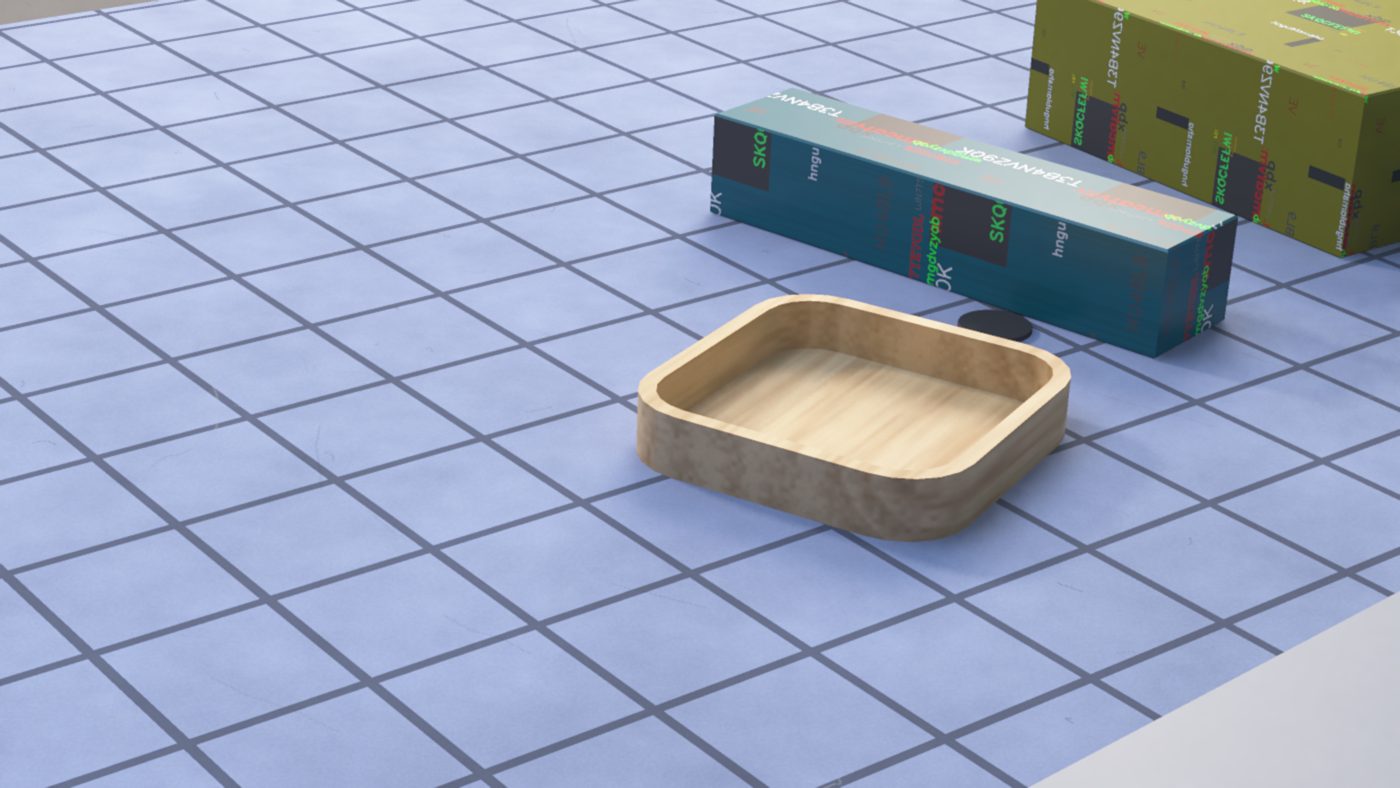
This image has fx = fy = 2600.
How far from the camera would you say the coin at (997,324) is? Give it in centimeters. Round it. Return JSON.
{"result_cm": 85}
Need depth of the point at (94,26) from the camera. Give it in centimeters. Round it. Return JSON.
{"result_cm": 112}
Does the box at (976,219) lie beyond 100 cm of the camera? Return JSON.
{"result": false}
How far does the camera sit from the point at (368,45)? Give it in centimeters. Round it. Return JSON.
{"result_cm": 111}
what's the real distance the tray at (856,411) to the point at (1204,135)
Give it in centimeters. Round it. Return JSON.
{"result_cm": 25}
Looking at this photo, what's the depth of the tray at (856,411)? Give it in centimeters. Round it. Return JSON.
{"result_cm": 78}
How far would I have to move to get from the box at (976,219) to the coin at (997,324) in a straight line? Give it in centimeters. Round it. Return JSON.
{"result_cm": 4}
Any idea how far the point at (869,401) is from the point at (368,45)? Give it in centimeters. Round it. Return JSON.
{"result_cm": 40}
